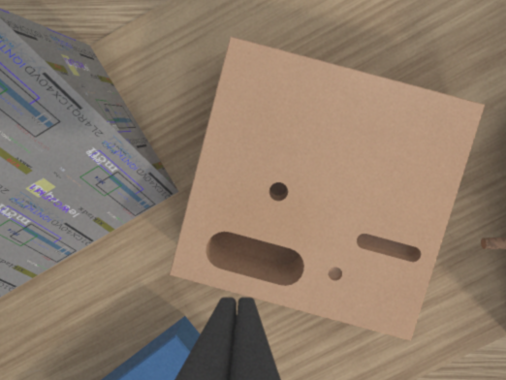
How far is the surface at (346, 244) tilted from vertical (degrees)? About 90 degrees.
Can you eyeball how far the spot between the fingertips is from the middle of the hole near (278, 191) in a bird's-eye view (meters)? About 0.032 meters.
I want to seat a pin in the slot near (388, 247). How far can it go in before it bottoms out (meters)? About 0.010 meters.
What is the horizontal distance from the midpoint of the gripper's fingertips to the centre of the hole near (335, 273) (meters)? About 0.042 meters.
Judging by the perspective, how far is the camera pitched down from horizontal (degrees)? About 80 degrees.
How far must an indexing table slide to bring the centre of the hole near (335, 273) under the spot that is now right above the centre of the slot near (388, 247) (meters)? About 0.028 meters.
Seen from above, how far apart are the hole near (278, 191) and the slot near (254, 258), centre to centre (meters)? About 0.035 meters.
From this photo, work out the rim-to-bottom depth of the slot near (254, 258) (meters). About 0.031 meters.
